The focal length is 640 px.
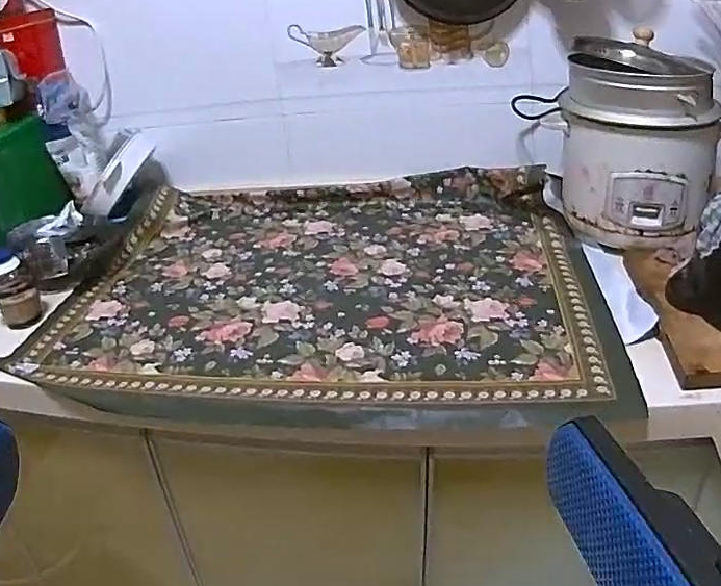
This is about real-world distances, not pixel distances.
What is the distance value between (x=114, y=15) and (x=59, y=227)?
403 millimetres

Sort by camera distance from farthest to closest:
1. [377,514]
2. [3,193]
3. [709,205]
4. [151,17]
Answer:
1. [151,17]
2. [3,193]
3. [377,514]
4. [709,205]

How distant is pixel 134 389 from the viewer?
2.243 feet

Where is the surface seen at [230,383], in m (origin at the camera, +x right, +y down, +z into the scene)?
(-0.140, 0.100, 0.685)

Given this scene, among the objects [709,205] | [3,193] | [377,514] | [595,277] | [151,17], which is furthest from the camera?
[151,17]

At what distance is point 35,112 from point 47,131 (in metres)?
0.04

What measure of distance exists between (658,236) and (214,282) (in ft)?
2.06

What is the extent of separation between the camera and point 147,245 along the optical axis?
3.395 feet

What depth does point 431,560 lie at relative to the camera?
2.521ft

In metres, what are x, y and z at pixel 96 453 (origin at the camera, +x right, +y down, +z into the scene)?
(-0.334, 0.212, 0.759)

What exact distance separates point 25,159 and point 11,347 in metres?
0.34

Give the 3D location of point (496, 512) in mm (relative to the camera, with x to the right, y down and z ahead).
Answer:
(162, 254, 707)

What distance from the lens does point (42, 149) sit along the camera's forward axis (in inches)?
38.12

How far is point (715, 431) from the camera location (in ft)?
1.91

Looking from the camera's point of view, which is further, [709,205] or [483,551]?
[483,551]

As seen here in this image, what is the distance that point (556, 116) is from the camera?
1014 mm

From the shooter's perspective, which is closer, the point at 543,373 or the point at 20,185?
the point at 543,373

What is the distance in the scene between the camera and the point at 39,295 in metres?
0.90

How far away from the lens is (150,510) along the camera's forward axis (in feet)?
2.64

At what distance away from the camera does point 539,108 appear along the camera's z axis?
1011 millimetres

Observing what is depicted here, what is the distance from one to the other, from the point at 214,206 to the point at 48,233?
316 mm

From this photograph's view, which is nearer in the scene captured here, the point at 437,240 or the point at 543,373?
the point at 543,373

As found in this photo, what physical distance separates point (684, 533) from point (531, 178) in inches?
37.17
